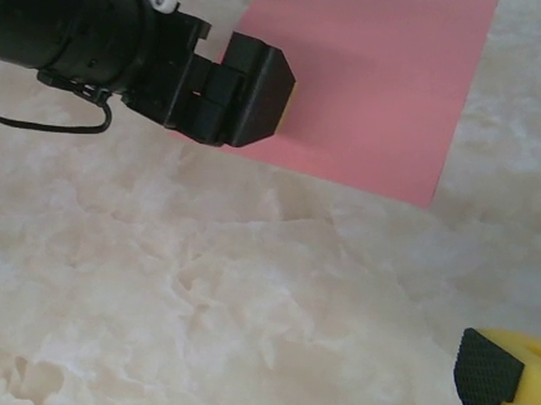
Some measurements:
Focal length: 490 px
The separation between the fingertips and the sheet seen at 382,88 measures twelve inches.
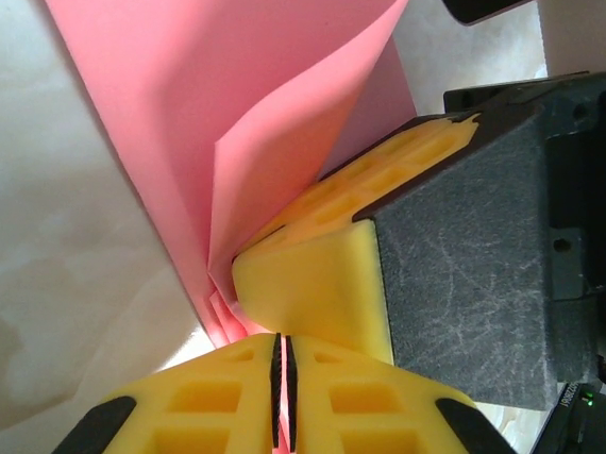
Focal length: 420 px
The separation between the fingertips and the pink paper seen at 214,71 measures three inches.
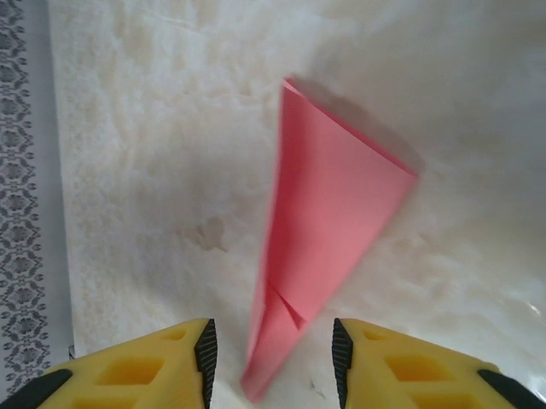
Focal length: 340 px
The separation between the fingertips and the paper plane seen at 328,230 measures four inches.
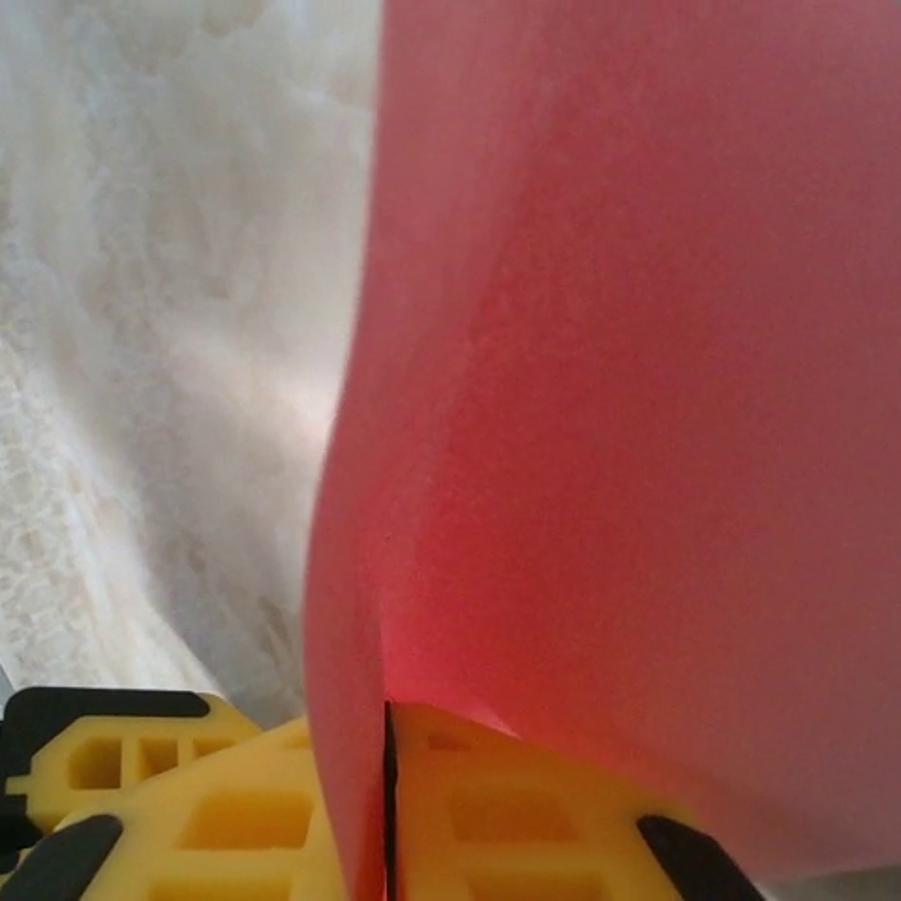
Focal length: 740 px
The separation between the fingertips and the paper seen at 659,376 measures two inches.
